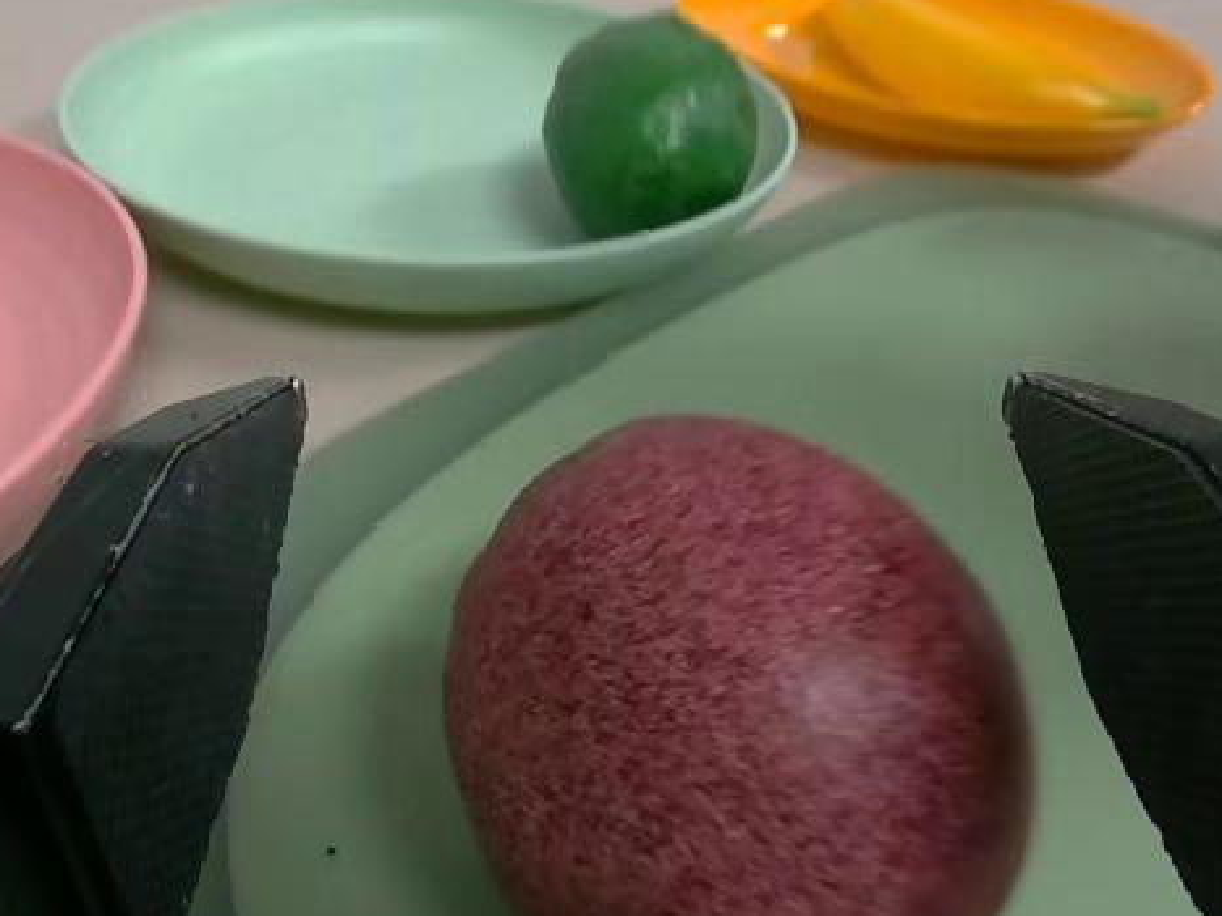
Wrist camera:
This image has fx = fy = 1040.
Reading this image like a line of English text, which would you reach first, the banana or the green fruit seen at x=650, y=126?
[A] the banana
[B] the green fruit
=> [B]
Someone behind the camera is looking at the green fruit seen at x=650, y=126. Which way should they turn their head to see the banana, left or right?
[A] right
[B] left
=> [A]
If the gripper traveled in a straight line from the camera to each object, which trip would be longer, the banana or the green fruit seen at x=650, y=126?
[A] the banana
[B] the green fruit
=> [A]
